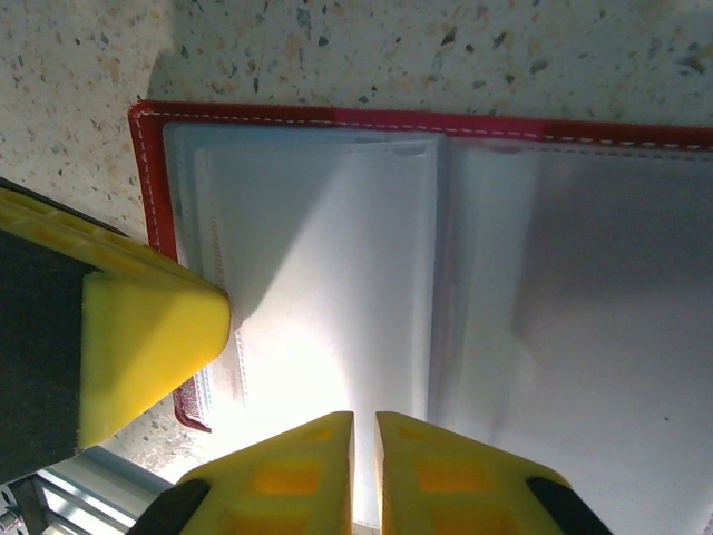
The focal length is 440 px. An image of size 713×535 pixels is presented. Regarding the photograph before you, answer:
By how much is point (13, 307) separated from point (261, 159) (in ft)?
0.181

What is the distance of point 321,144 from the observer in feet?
0.310

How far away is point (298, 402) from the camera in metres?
0.125

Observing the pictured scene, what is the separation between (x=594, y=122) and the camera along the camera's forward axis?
7.6 cm

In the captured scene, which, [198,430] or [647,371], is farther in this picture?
[198,430]

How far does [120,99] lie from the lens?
0.116 meters

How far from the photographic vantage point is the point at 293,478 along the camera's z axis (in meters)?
0.070

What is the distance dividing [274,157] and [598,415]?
3.42 inches

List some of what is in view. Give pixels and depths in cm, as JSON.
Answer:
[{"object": "card holder", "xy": [342, 118], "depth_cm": 9.4}]

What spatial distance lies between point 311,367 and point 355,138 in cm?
6.0

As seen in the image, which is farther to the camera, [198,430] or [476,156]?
[198,430]

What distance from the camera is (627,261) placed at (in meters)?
0.080

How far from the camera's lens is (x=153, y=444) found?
180 millimetres

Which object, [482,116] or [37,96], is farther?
[37,96]

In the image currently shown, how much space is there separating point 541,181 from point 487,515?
0.189 feet

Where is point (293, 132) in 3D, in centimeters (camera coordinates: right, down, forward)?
(-1.5, -3.2, 9.9)

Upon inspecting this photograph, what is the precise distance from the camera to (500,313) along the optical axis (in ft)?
0.285

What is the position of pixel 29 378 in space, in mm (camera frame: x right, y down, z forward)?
(-57, 19, 75)
